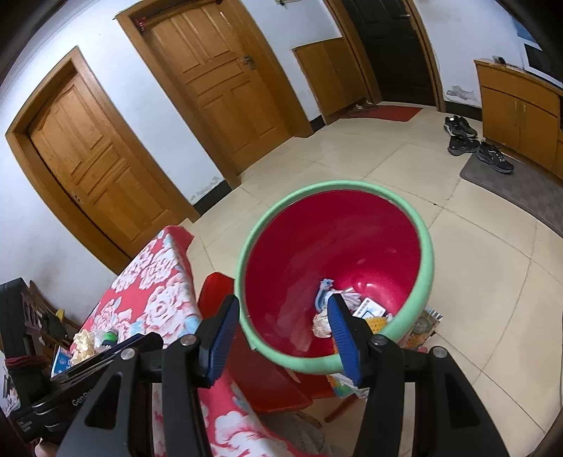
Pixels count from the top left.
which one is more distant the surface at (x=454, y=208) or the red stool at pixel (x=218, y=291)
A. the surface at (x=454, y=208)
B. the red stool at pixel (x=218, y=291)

A

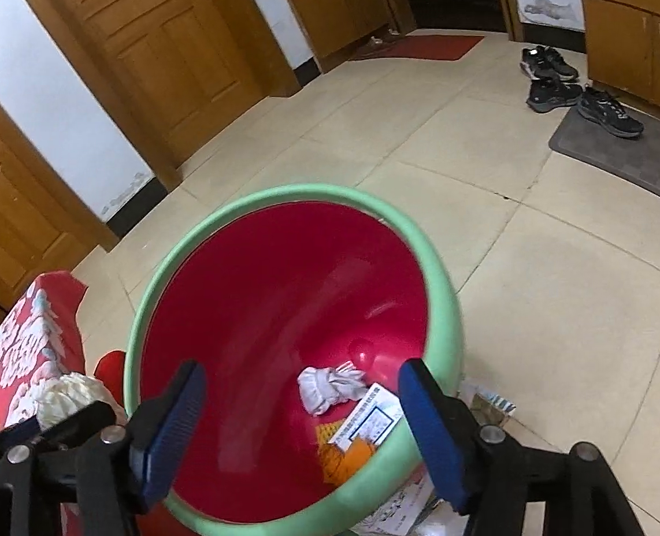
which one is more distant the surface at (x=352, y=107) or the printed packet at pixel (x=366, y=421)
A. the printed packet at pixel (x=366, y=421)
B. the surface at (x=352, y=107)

B

